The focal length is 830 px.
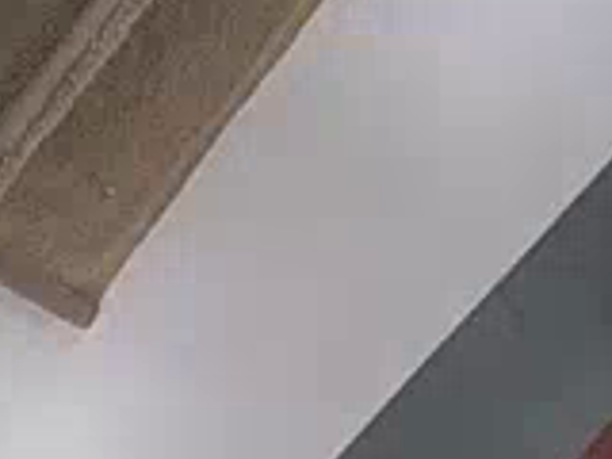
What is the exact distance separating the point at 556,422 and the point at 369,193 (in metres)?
1.71

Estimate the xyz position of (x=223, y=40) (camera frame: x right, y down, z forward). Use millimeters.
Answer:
(-37, -82, 368)

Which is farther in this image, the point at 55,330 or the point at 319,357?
the point at 319,357

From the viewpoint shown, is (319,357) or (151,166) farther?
(319,357)

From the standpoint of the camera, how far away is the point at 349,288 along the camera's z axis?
0.46 metres

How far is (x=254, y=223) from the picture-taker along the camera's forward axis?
41.3 centimetres

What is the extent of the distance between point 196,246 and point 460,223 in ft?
0.53

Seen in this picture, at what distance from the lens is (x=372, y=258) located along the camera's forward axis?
1.507 feet

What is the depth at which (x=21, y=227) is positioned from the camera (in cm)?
34.4

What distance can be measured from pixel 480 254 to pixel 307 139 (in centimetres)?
14.3

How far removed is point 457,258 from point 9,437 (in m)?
0.27

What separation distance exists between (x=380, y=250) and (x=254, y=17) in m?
0.15

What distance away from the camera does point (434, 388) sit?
1752 millimetres

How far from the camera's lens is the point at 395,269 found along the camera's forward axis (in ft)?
1.54

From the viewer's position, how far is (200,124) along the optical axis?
14.69 inches

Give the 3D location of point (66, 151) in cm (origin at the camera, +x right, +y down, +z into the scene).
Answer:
(-10.1, -3.3, 34.3)

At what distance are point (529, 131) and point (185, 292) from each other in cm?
21.8

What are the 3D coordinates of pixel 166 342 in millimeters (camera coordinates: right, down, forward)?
(-70, 56, 404)

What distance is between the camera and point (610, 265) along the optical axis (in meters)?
1.92

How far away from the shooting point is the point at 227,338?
423 mm
